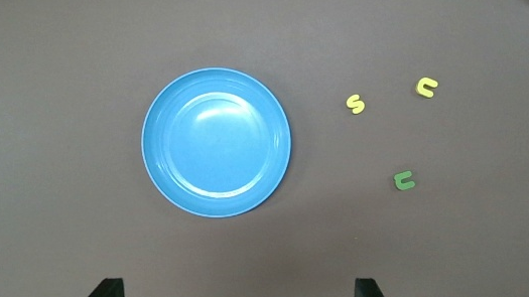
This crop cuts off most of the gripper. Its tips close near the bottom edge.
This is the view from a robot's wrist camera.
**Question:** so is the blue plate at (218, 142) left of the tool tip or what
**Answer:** Yes.

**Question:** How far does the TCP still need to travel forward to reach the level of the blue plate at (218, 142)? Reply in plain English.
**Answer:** Only counting the approach direction, the blue plate at (218, 142) is forward of the fingertip plane by 0.372 m.

